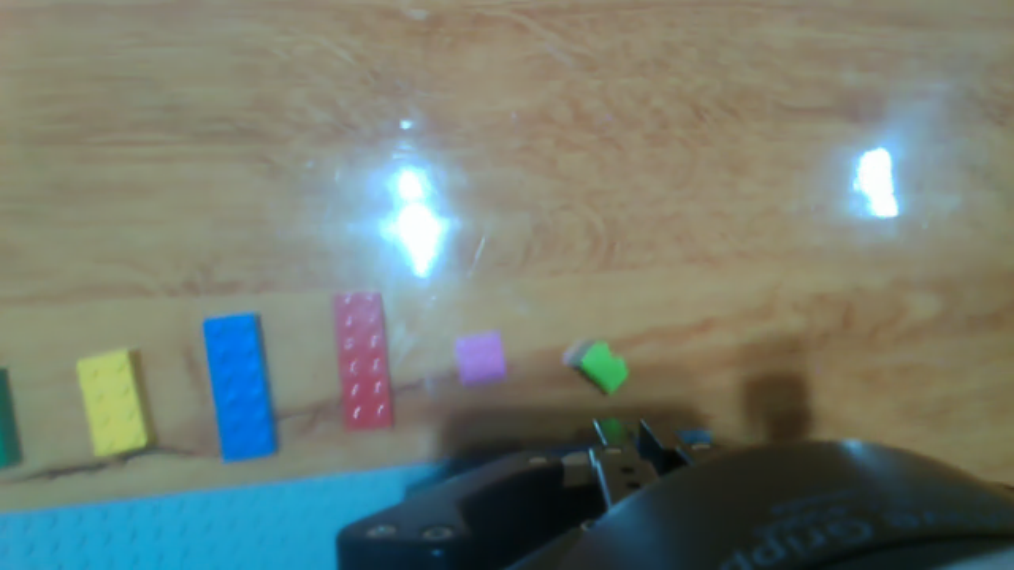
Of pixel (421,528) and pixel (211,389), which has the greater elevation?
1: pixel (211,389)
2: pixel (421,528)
2
